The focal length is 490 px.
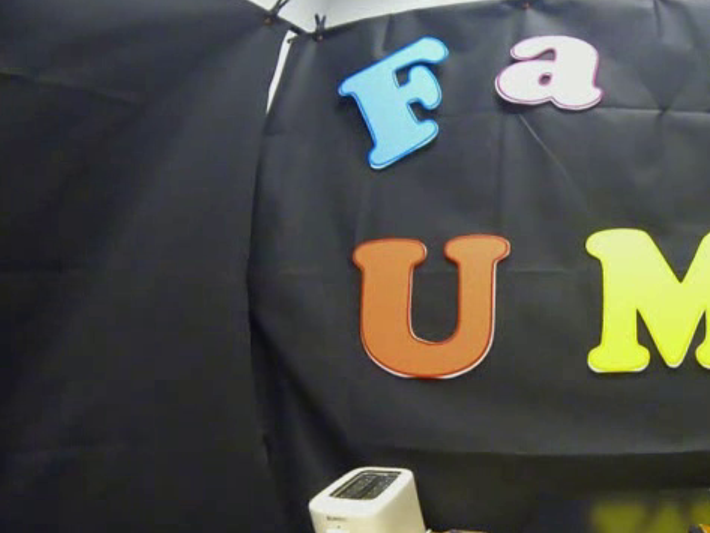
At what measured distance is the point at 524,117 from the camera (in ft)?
3.068

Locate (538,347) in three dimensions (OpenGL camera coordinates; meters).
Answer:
(0.325, -0.165, -0.798)

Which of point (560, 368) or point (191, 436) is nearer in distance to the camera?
point (560, 368)

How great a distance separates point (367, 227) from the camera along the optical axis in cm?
103.8

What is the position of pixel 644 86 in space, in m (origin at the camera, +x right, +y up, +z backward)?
(0.564, 0.473, -0.835)

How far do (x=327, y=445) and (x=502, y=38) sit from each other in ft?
3.668

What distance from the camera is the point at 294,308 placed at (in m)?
1.027

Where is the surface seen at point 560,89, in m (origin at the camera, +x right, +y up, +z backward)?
(0.401, 0.455, -0.921)

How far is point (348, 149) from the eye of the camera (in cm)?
112.3

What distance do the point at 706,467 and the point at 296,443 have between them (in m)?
0.851

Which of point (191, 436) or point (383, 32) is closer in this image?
point (191, 436)

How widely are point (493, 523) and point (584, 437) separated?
0.268 meters

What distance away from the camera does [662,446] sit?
63.8cm

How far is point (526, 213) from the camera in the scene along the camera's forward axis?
0.885 metres

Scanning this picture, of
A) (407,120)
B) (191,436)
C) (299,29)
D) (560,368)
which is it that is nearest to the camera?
(560,368)

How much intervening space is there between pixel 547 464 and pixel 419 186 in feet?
2.229

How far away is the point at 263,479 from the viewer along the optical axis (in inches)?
38.00

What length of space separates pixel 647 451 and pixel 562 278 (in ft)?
1.297

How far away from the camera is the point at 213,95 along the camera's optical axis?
1.052 meters

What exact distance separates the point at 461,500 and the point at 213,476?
20.40 inches

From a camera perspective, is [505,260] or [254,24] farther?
[254,24]

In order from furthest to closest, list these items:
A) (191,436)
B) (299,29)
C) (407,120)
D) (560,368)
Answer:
1. (299,29)
2. (407,120)
3. (191,436)
4. (560,368)

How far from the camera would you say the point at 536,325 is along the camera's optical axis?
0.811 meters
